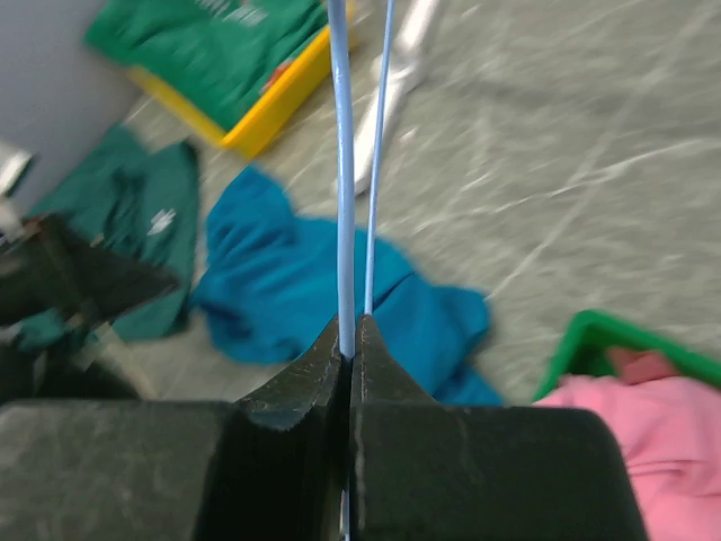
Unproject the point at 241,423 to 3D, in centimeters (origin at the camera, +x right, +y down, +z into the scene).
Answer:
(-1.1, 1.3, 3.6)

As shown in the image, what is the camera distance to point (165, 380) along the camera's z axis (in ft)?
1.767

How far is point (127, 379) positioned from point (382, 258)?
1.226 ft

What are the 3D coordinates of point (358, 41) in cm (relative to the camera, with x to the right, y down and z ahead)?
(-1.5, -32.0, 61.8)

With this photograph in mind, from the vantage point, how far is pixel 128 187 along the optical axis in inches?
25.67

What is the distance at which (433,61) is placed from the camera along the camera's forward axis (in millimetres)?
565

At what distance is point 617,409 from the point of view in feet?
1.064

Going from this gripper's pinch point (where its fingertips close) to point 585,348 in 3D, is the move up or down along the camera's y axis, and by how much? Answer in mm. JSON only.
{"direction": "down", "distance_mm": 49}

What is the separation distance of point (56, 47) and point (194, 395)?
1.932 feet

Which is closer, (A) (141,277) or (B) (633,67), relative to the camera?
(A) (141,277)

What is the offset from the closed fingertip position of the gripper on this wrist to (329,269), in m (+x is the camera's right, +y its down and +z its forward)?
(-0.034, -0.017, 0.286)

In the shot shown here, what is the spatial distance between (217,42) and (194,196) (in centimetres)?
23.3

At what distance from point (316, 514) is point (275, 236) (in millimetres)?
446

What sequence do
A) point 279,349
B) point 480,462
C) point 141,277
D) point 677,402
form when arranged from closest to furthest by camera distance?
point 480,462 → point 677,402 → point 141,277 → point 279,349

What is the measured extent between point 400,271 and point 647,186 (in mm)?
258

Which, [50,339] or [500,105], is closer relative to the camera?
[500,105]

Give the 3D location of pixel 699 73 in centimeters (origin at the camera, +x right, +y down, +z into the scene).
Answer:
(33.9, -20.0, 45.0)

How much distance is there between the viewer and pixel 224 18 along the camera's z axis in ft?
2.197

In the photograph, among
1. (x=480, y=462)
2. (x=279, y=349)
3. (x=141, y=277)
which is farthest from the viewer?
(x=279, y=349)

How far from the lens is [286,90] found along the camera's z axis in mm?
588

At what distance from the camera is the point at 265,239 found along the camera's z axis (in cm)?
49.1

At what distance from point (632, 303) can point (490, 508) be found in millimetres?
439

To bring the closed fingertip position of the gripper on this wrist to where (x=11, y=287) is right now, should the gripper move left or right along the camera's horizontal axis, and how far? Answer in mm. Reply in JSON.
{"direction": "left", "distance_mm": 274}

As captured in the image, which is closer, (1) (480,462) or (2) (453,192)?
(1) (480,462)

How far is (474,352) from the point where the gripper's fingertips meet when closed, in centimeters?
30.9

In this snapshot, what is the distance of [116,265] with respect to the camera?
38.1 centimetres

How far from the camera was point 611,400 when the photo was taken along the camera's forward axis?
0.328 m
